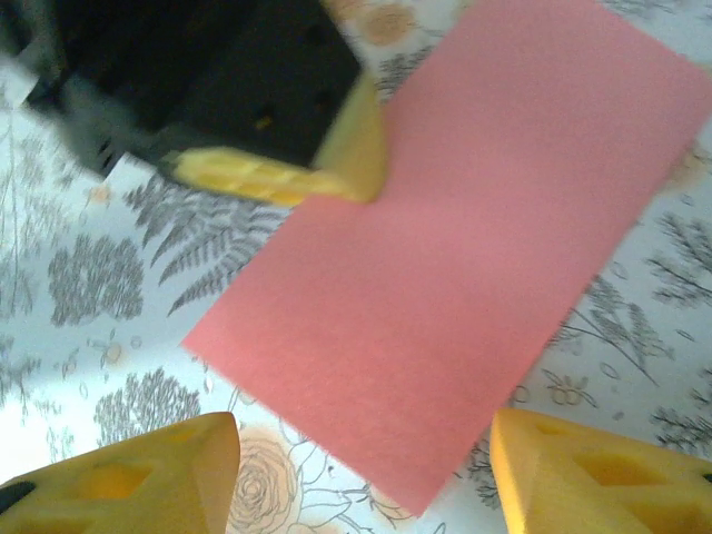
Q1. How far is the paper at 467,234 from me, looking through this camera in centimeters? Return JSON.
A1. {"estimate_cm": 15.6}

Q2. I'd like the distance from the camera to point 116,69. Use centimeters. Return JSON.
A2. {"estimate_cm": 9.6}

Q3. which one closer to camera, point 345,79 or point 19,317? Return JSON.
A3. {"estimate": "point 345,79"}

